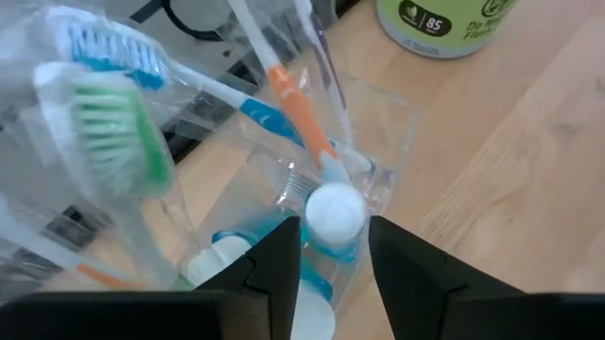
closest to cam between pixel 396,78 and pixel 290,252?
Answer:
pixel 290,252
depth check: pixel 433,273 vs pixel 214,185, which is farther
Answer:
pixel 214,185
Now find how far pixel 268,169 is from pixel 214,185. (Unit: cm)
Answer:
4 cm
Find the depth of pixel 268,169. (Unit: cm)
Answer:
23 cm
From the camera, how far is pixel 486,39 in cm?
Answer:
23 cm
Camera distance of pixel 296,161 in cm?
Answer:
23 cm
